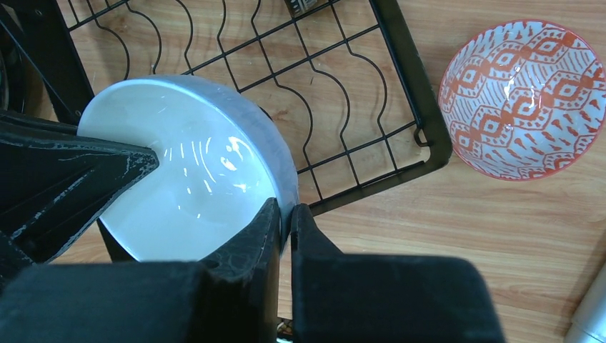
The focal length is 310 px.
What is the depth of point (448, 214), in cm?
28.7
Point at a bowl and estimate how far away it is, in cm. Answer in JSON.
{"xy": [522, 96], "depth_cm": 26.2}
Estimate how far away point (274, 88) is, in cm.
30.1
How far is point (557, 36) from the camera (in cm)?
22.3
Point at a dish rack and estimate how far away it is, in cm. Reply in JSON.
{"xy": [359, 121], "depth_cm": 29.2}
